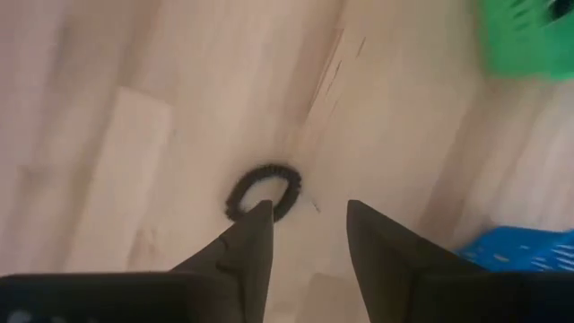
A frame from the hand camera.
[request] can u tell if the blue basket at 511,249 is left or right of gripper
A) right
B) left
[reply] A) right
[request] Distance and direction, both horizontal and vertical, from the gripper's aim to the green basket at 526,36?
A) 5.3 inches left, then 2.6 inches up
B) 5.3 inches left, then 2.6 inches down
C) 5.3 inches right, then 2.6 inches up
D) 5.3 inches right, then 2.6 inches down
[reply] C) 5.3 inches right, then 2.6 inches up
[request] which way to nudge the arm for the black spring keychain at 270,170, left or right
A) right
B) left
[reply] B) left
[request] Advance the TCP 5 inches along its approach direction: would it remain short of the green basket at 526,36?
A) Yes
B) No
[reply] B) No
[request] Gripper-frame vertical error to the blue basket at 511,249?
A) 2.6 inches down
B) 2.6 inches up
[reply] A) 2.6 inches down
